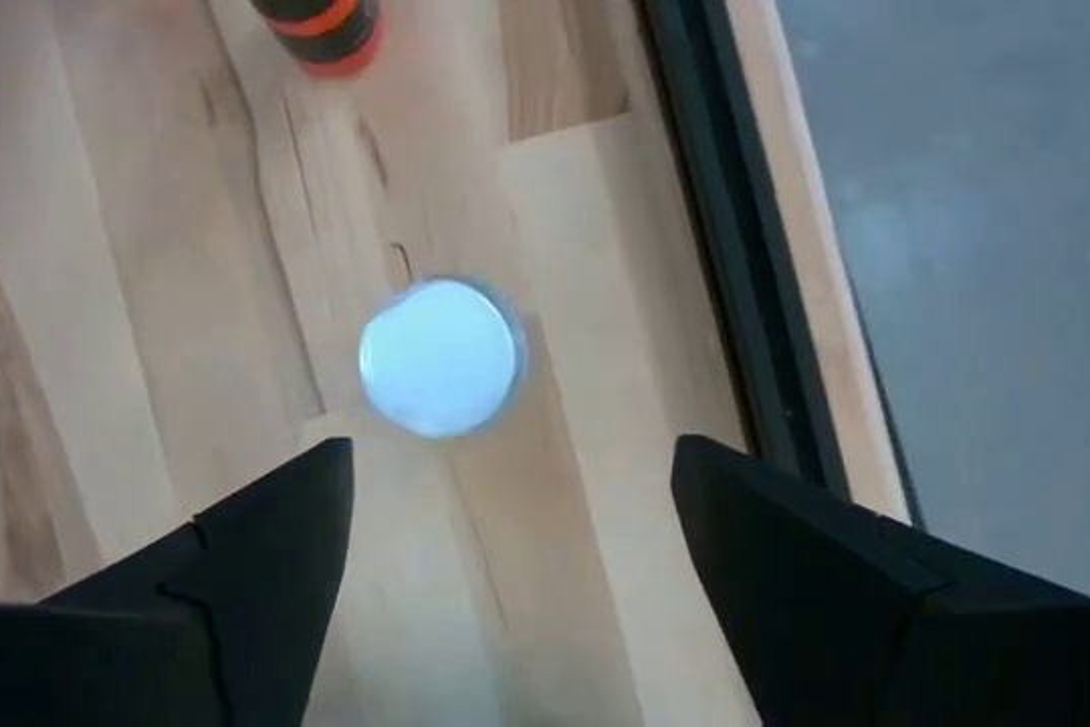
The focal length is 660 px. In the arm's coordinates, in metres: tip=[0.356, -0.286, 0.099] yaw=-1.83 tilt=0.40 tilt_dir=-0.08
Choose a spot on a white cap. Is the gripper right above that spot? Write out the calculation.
White cap: pixel (445, 346)
Spot straight below the gripper: (524, 425)
Error right in the picture ~ -0.015 m
Error up in the picture ~ 0.020 m
Picture right, in the arm's axes = (cos(yaw), sin(yaw)) = (cos(-1.83), sin(-1.83)) = (-0.256, -0.967)
Picture up, in the arm's axes = (-sin(yaw), cos(yaw)) = (0.967, -0.256)
Move = error right * picture right + error up * picture up = -0.015 * (-0.256, -0.967) + 0.020 * (0.967, -0.256) = (0.023, 0.009) m
New position = tip + move = (0.356, -0.286) + (0.023, 0.009) = (0.379, -0.277) m
Length of the move = sqrt(0.023**2 + 0.009**2) = 0.025 m
Lined up (within 0.02 m)? 0.025 >= 0.02, so no
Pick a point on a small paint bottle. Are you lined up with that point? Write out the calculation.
Small paint bottle: pixel (330, 31)
Spot straight below the gripper: (524, 425)
Error right in the picture ~ -0.053 m
Error up in the picture ~ 0.110 m
Picture right, in the arm's axes = (cos(yaw), sin(yaw)) = (cos(-1.83), sin(-1.83)) = (-0.256, -0.967)
Picture up, in the arm's axes = (-sin(yaw), cos(yaw)) = (0.967, -0.256)
Move = error right * picture right + error up * picture up = -0.053 * (-0.256, -0.967) + 0.110 * (0.967, -0.256) = (0.120, 0.023) m
New position = tip + move = (0.356, -0.286) + (0.120, 0.023) = (0.476, -0.263) m
Length of the move = sqrt(0.120**2 + 0.023**2) = 0.122 m
Lined up (within 0.02 m)? 0.122 >= 0.02, so no
